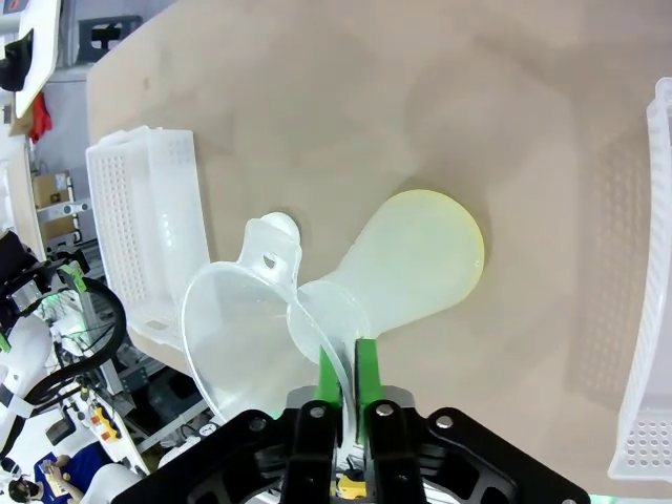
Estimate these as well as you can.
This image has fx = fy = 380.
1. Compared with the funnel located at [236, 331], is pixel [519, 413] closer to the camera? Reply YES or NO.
NO
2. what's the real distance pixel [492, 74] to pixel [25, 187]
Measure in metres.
1.542 m
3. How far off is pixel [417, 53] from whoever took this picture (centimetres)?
28.1 cm
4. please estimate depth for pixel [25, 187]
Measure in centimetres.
106.8 cm
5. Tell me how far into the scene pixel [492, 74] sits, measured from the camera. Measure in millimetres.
255 mm
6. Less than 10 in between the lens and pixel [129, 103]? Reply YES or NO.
NO
